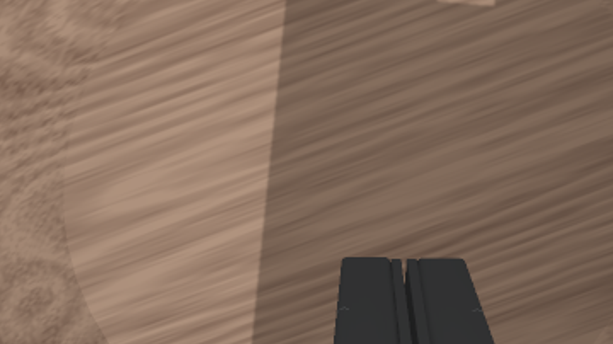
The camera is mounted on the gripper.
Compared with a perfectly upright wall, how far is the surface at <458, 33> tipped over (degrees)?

90

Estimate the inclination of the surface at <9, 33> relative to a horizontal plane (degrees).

44

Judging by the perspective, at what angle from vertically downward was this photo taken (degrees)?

20

